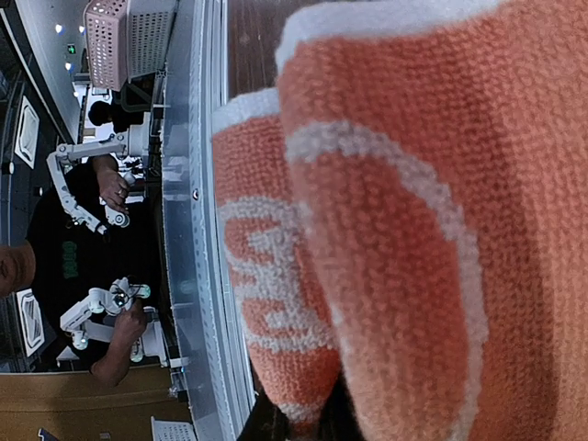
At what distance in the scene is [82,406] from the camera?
1667 millimetres

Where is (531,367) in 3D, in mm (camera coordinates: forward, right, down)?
(49, 50, 32)

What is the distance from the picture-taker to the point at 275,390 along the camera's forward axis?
0.214 ft

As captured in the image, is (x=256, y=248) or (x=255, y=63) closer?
(x=256, y=248)

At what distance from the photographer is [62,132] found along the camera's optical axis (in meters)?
3.070

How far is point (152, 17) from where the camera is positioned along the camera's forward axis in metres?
0.525

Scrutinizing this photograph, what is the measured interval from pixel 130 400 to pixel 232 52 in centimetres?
264.9

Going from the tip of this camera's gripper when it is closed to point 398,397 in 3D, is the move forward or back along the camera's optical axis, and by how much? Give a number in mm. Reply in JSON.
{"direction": "back", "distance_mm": 40}

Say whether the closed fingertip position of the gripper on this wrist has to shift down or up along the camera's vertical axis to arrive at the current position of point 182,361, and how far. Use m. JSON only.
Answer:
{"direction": "down", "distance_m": 0.261}

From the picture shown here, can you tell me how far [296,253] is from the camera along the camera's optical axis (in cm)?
6.3

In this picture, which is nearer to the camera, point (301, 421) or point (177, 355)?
point (301, 421)

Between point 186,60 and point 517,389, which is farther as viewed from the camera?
point 186,60

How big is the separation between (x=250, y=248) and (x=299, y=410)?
0.040 m

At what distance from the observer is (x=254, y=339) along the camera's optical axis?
0.069m

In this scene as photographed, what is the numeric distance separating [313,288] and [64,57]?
16.081 feet

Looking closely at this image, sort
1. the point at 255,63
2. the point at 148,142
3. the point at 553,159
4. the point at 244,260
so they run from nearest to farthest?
the point at 553,159
the point at 244,260
the point at 255,63
the point at 148,142

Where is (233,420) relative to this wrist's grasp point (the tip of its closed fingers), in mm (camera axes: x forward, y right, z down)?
(141, -59, 125)

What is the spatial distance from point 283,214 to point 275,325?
24mm

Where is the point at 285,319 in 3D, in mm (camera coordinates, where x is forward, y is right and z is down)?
(64, -3, 21)

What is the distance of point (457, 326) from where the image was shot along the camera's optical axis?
0.174ft

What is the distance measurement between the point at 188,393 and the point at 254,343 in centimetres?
65.8

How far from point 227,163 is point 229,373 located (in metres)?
0.219

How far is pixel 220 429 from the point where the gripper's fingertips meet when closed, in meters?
0.295

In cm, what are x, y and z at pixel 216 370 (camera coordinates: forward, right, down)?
(26.2, -7.7, 14.3)

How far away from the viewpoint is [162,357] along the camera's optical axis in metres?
0.803

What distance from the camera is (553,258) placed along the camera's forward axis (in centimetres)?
4.6

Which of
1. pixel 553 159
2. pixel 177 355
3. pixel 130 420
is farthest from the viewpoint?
pixel 130 420
